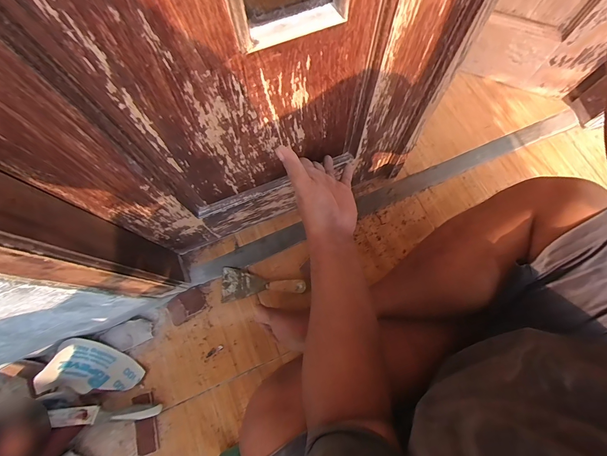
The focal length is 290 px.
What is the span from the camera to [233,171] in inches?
16.56

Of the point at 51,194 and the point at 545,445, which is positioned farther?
the point at 51,194

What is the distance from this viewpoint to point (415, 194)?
0.652m

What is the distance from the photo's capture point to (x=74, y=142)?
0.269 metres

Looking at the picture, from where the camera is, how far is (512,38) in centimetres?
62.6

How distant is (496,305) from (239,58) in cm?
46.0

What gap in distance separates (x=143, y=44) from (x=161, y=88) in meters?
0.042

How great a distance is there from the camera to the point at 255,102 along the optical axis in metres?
0.321

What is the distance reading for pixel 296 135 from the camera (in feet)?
1.322

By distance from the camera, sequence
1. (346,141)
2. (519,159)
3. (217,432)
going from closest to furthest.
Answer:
(346,141) → (217,432) → (519,159)

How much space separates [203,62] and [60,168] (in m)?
0.175

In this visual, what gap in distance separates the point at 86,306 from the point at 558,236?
665mm

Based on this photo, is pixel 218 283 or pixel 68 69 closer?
pixel 68 69

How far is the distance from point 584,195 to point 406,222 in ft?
0.943

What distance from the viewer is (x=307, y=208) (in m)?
0.351

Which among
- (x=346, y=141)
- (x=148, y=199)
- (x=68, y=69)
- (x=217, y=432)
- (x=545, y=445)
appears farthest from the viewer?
(x=217, y=432)

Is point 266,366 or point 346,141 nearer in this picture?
point 346,141

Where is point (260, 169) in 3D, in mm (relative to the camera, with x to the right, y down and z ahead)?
(-65, -88, 444)

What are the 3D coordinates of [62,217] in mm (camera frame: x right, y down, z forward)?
(-252, -11, 308)

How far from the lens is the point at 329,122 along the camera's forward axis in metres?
0.405

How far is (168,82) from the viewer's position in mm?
257

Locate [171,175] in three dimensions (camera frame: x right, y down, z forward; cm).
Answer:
(-17.5, -6.9, 39.1)

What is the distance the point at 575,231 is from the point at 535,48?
1.541 feet
